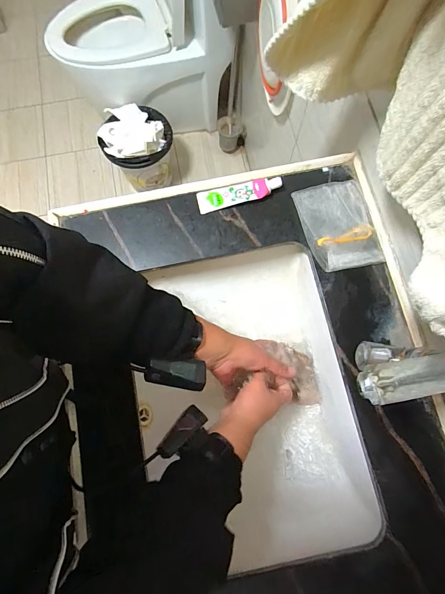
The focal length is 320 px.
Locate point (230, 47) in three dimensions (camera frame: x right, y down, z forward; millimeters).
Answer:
(29, -860, 1101)

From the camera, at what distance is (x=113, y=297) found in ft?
1.030

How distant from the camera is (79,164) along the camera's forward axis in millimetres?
1475

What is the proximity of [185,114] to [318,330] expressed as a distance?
3.940 ft

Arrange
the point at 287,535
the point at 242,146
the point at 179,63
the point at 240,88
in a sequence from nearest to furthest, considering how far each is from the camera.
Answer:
the point at 287,535 → the point at 179,63 → the point at 240,88 → the point at 242,146

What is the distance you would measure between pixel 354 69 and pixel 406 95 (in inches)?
3.65

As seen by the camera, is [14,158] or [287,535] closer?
[287,535]

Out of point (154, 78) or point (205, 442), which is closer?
point (205, 442)

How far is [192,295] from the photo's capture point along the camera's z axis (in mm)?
573

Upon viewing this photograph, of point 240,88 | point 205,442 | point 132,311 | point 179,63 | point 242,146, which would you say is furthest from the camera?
point 242,146

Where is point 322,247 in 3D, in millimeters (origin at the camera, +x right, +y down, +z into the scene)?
(152, -75, 486)

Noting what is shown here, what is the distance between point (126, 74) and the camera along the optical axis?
1.146m

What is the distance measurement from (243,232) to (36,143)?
1.485m

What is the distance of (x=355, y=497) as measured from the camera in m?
0.487

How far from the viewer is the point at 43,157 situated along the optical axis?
4.880 ft

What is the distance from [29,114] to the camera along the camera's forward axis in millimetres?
1519

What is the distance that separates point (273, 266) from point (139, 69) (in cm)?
100.7

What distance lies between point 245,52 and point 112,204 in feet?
3.207

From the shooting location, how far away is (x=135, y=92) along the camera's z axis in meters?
1.227

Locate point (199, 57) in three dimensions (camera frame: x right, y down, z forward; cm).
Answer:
(-7.9, -83.8, 111.5)

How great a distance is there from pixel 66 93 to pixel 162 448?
1.658 metres

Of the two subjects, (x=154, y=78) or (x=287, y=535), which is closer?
(x=287, y=535)

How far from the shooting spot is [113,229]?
51.3 cm
